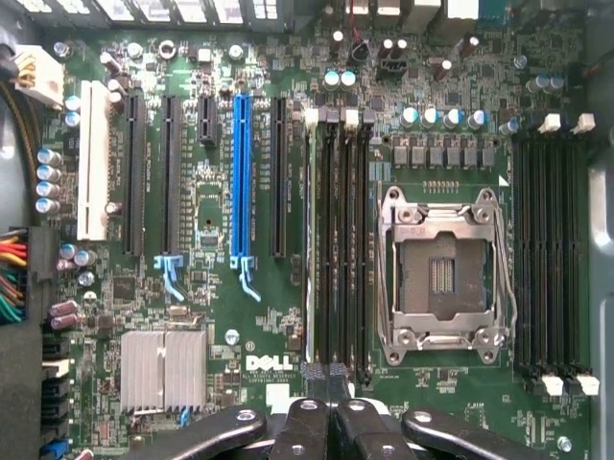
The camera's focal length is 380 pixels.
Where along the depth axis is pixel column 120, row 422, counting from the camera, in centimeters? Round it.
21 centimeters.
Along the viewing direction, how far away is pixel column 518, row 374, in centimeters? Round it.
22 centimeters.
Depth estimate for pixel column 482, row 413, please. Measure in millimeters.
221 millimeters.
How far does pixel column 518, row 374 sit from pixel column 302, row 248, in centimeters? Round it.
15 centimeters.
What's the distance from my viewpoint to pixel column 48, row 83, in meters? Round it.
0.20 meters.
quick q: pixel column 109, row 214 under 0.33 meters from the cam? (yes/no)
Yes.
